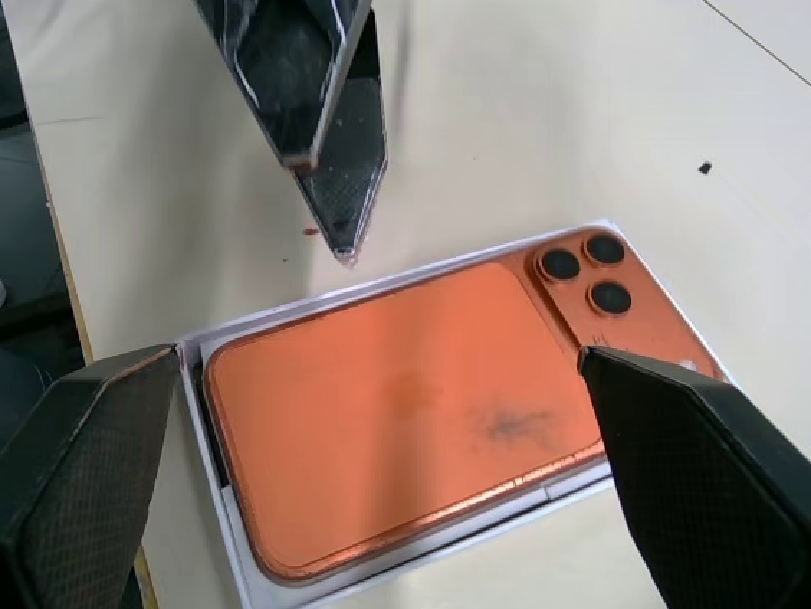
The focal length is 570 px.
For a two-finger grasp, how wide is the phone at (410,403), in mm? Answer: 86 millimeters
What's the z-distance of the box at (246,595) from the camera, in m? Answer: 0.165 meters
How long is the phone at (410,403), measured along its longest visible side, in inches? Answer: 6.9 inches
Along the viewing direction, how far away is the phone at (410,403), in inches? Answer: 7.5 inches
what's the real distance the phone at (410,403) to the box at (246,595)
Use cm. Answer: 7.7 centimeters
